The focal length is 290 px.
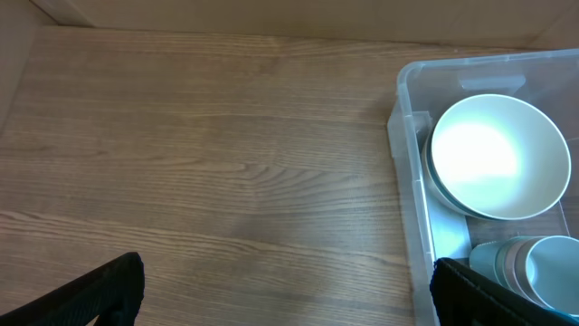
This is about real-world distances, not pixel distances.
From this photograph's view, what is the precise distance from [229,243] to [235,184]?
95mm

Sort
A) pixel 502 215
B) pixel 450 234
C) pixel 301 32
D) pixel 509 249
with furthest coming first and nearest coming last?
pixel 301 32, pixel 450 234, pixel 502 215, pixel 509 249

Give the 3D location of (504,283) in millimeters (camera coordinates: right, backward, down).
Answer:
(245, -333, 137)

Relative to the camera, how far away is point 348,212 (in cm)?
47.0

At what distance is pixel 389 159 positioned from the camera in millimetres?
486

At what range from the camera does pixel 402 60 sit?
52.8 centimetres

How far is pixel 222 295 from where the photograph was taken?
17.74 inches

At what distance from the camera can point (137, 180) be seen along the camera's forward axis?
1.658ft

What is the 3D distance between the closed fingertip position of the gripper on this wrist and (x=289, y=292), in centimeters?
38.5

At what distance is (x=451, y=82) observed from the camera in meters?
0.41

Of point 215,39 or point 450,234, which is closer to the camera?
point 450,234

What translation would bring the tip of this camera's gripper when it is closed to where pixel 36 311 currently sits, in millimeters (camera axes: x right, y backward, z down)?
(-51, 36, -4)

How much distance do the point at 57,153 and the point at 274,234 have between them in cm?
42.4

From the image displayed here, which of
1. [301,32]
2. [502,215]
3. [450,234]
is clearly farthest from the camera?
[301,32]

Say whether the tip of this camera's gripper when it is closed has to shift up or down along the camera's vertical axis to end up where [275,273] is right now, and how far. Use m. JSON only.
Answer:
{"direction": "down", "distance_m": 0.135}

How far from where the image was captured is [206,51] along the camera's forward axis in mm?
560

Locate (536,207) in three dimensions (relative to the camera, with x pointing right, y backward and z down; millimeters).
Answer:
(308, -364, 55)

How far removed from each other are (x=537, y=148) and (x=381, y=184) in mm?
214

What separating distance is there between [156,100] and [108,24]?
0.669ft

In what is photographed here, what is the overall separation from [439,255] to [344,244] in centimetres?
14.1

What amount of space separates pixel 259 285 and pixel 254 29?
448 millimetres

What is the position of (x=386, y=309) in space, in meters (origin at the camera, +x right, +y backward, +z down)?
(0.142, -0.431, 0.214)

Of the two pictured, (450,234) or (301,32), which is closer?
(450,234)

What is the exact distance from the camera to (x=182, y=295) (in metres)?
0.45

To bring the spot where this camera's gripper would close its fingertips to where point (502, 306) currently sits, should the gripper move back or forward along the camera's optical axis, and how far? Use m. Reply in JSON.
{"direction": "back", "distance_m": 0.030}

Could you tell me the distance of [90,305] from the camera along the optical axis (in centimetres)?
7.0

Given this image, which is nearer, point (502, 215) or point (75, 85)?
point (502, 215)
